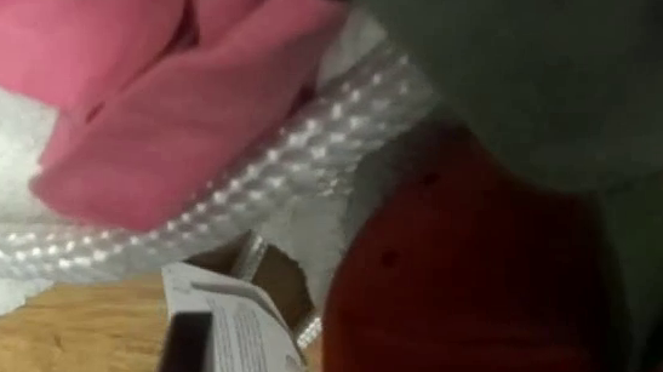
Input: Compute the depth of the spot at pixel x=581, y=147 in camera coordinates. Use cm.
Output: 10.4 centimetres
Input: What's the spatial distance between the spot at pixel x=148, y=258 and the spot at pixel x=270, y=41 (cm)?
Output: 6.7 centimetres
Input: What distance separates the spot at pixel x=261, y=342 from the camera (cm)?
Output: 24.0 centimetres
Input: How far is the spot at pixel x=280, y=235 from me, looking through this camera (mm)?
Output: 223 millimetres
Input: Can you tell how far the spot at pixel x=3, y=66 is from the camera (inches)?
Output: 7.3 inches
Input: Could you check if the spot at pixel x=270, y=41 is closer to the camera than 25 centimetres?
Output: yes
